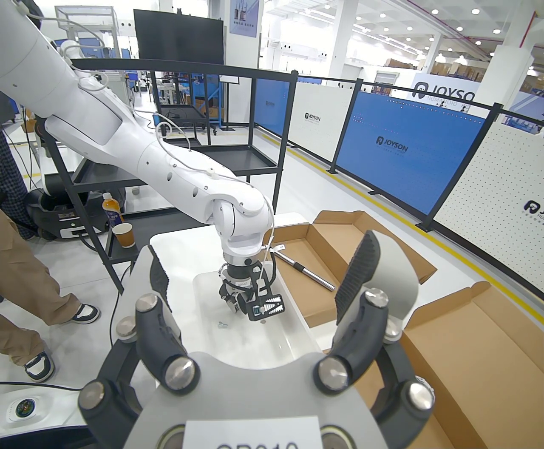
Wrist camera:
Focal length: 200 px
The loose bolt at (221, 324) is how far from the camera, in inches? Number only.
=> 18.1
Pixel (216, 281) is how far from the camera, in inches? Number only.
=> 20.7
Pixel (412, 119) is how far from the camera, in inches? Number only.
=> 67.8
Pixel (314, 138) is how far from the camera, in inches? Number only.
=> 107.8
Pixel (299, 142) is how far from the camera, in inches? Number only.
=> 117.4
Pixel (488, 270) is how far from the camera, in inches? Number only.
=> 56.7
